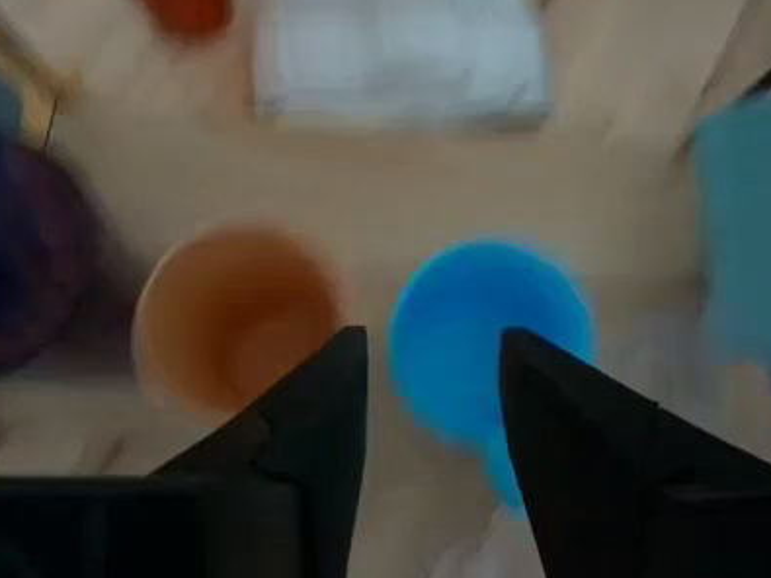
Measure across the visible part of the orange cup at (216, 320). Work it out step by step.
True size: about 7.6 cm
Opposite edges: (143, 379), (307, 250)
Size in the image = sqrt((307 - 143)^2 + (379 - 250)^2) = 209 px
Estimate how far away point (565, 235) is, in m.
0.383
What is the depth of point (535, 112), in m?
0.433
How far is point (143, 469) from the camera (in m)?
0.377
